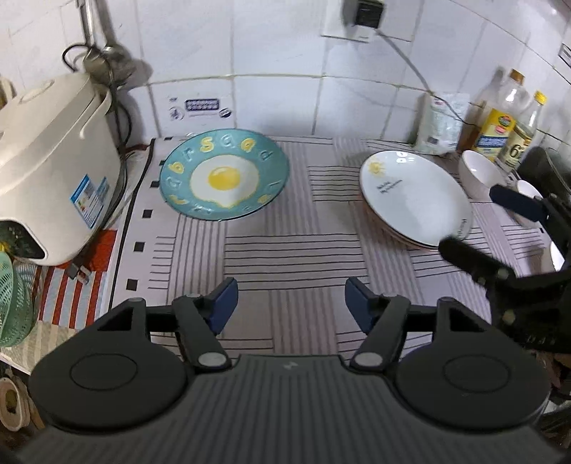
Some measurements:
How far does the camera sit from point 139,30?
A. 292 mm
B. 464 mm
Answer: A. 292 mm
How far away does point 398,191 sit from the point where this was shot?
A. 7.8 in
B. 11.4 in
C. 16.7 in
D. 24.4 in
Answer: C. 16.7 in
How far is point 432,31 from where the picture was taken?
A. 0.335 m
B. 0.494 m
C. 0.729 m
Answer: A. 0.335 m
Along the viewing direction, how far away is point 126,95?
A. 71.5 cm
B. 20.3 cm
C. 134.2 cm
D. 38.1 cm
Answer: D. 38.1 cm
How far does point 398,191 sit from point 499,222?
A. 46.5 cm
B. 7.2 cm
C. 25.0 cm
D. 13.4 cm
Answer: C. 25.0 cm
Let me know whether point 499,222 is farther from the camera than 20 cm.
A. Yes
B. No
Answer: A. Yes
